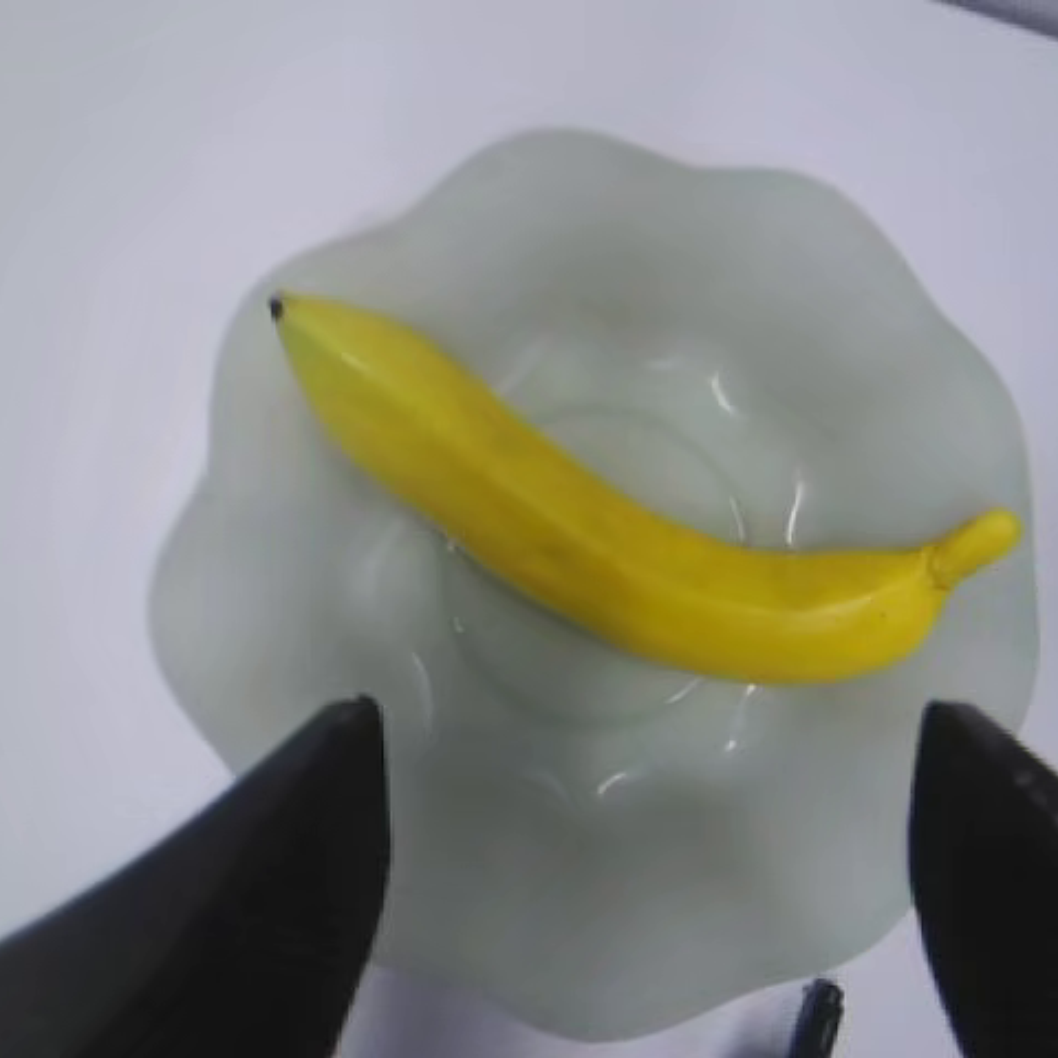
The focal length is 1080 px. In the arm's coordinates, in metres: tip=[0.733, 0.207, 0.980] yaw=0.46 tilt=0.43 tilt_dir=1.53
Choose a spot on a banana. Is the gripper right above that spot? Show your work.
Banana: pixel (605, 541)
Going straight down, the gripper lands at: (487, 613)
Gap right in the picture ≈ 0.028 m
Gap up in the picture ≈ 0.022 m
Picture right, in the arm's axes = (cos(yaw), sin(yaw)) = (cos(0.46), sin(0.46)) = (0.896, 0.444)
Picture up, in the arm's axes = (-sin(yaw), cos(yaw)) = (-0.444, 0.896)
Move = gap right × picture right + gap up × picture up = 0.028 × (0.896, 0.444) + 0.022 × (-0.444, 0.896) = (0.015, 0.032) m
New position = tip + move = (0.733, 0.207) + (0.015, 0.032) = (0.748, 0.239) m
Distance to move = √(0.015² + 0.032²) = 0.035 m
Lined up (within 0.02 m)? 0.035 ≥ 0.02, so no
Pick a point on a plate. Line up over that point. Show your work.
Plate: pixel (845, 331)
Going straight down, the gripper lands at: (487, 613)
Gap right in the picture ≈ 0.090 m
Gap up in the picture ≈ 0.079 m
Picture right, in the arm's axes = (cos(yaw), sin(yaw)) = (cos(0.46), sin(0.46)) = (0.896, 0.444)
Picture up, in the arm's axes = (-sin(yaw), cos(yaw)) = (-0.444, 0.896)
Move = gap right × picture right + gap up × picture up = 0.090 × (0.896, 0.444) + 0.079 × (-0.444, 0.896) = (0.046, 0.111) m
New position = tip + move = (0.733, 0.207) + (0.046, 0.111) = (0.779, 0.318) m
Distance to move = √(0.046² + 0.111²) = 0.120 m
Lined up already (within 0.02 m)? 0.120 ≥ 0.02, so no
